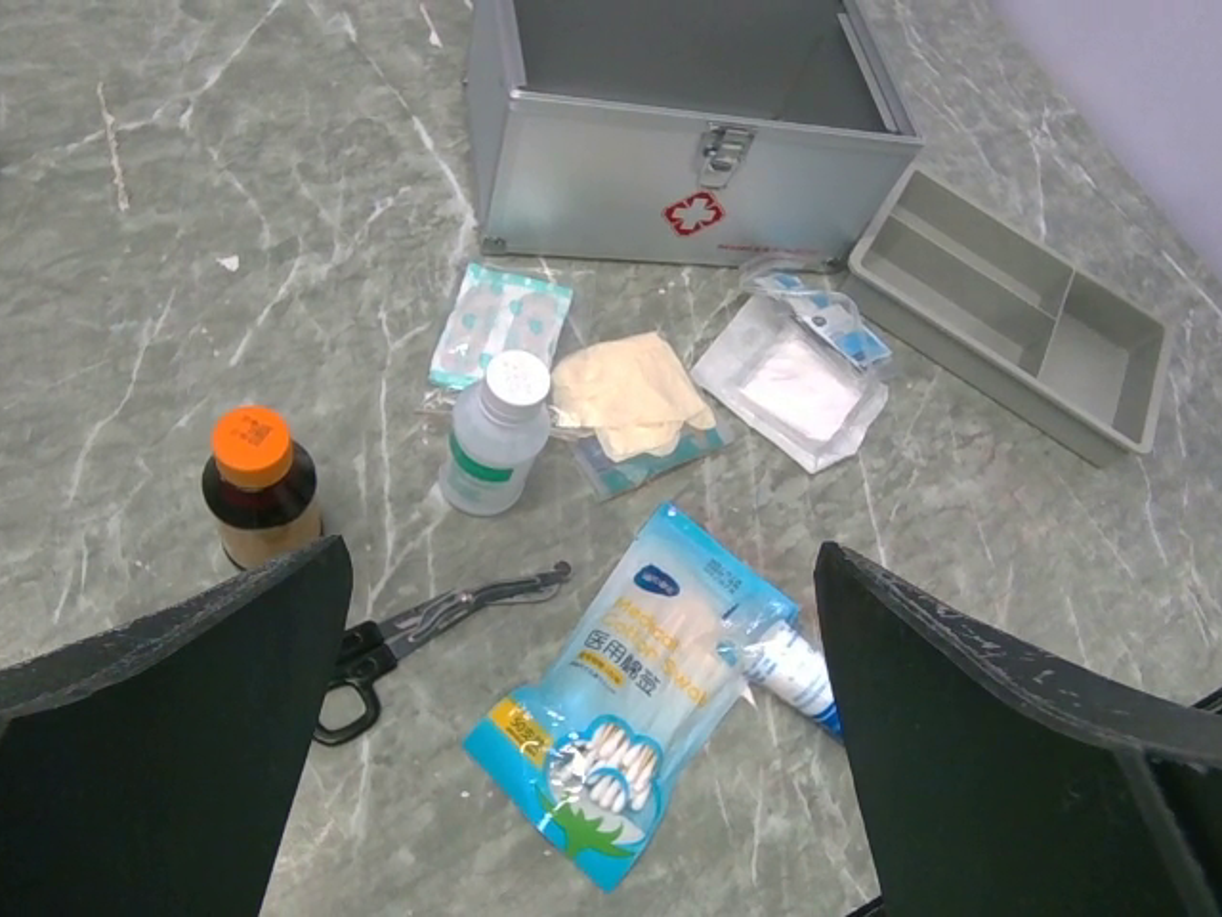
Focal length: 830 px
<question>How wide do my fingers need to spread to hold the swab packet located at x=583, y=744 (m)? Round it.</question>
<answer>about 0.08 metres</answer>
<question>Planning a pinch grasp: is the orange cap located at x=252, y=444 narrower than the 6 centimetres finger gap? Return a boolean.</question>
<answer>true</answer>
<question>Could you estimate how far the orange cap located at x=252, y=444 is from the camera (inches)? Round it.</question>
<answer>about 12 inches</answer>
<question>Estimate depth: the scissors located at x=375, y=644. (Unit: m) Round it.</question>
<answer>about 0.38 metres</answer>
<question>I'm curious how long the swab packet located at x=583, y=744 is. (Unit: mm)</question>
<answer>about 171 millimetres</answer>
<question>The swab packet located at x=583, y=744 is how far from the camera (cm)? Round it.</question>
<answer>about 37 centimetres</answer>
